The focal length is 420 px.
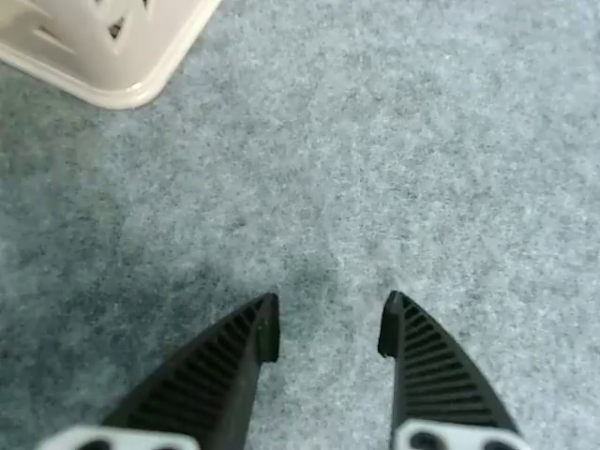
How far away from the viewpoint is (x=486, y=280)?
0.520 feet

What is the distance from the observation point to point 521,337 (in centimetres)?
15.5

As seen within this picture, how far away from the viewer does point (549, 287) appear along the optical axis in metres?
0.161

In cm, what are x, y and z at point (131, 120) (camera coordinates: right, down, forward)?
(-6.6, -3.9, 15.6)

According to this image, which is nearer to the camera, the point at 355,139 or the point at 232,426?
the point at 232,426

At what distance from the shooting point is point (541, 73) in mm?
188

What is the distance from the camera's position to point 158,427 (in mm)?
77

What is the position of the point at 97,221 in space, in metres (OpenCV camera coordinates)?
(-0.073, -0.001, 0.144)

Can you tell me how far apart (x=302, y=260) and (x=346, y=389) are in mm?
46

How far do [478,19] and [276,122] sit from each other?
0.107 metres

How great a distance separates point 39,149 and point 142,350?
0.259 ft

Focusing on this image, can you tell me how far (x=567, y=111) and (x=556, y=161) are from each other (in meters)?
0.026

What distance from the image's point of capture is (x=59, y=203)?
0.144 metres

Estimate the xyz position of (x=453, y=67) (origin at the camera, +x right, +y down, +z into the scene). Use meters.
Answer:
(0.061, -0.068, 0.182)

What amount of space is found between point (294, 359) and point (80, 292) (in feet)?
0.241

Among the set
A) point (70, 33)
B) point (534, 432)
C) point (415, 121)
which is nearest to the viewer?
point (70, 33)

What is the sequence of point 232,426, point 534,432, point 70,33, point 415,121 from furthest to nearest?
point 415,121 → point 534,432 → point 70,33 → point 232,426

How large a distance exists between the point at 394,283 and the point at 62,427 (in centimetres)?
11.5

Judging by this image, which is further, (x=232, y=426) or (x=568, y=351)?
(x=568, y=351)

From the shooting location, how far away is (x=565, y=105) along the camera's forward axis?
0.608 ft

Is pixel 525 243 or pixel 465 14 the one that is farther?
pixel 465 14

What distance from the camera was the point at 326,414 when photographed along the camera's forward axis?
13.8cm

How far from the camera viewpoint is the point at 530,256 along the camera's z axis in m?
0.164
